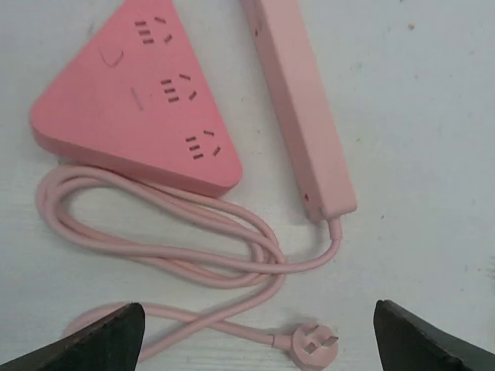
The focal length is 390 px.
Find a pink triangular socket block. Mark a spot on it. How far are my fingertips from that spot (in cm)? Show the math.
Where the fingertips would meet: at (260, 307), depth ~ 14.8 cm
Pink triangular socket block: at (130, 110), depth ~ 25.1 cm
Ahead = object depth - fingertip depth = 25.1 - 14.8 = 10.3 cm
Right of the fingertips ~ -8.9 cm
Down from the fingertips ~ -10.9 cm
Distance = sqrt(ahead**2 + right**2 + down**2) = sqrt(10.3**2 + (-8.9)**2 + (-10.9)**2) = 17.4 cm
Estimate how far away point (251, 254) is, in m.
0.310
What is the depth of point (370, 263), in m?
0.341
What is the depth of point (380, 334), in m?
0.140
